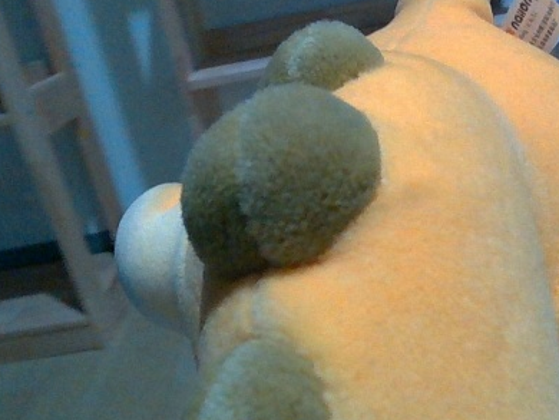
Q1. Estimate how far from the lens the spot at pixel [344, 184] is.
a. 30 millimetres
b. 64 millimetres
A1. b

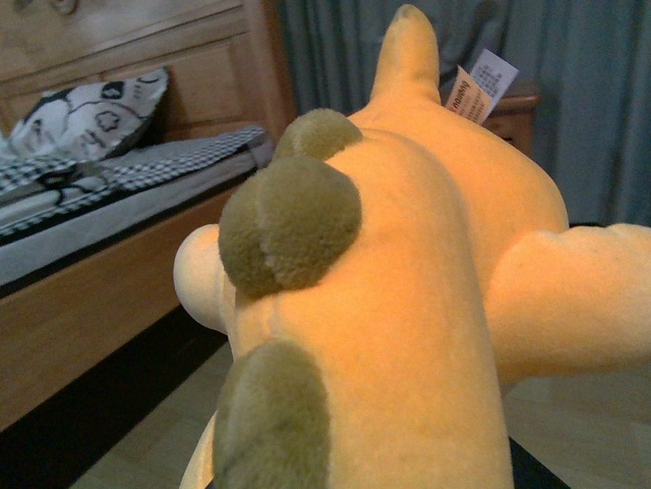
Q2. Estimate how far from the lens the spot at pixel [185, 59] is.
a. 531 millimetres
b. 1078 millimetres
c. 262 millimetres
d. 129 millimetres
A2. b

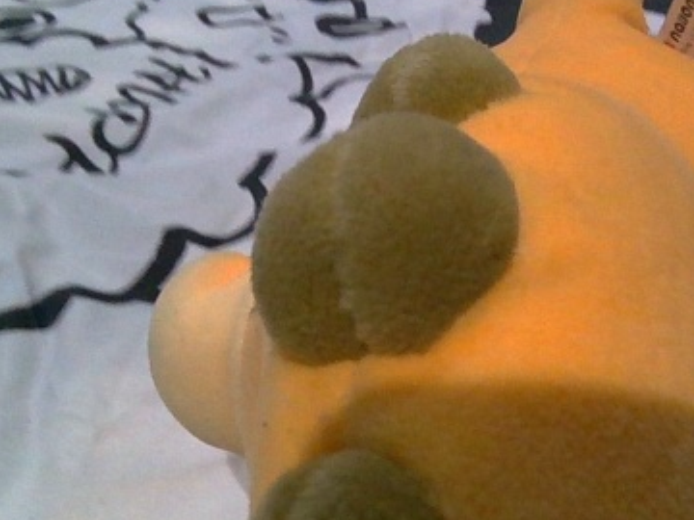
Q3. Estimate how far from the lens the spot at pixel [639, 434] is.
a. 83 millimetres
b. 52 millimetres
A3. b

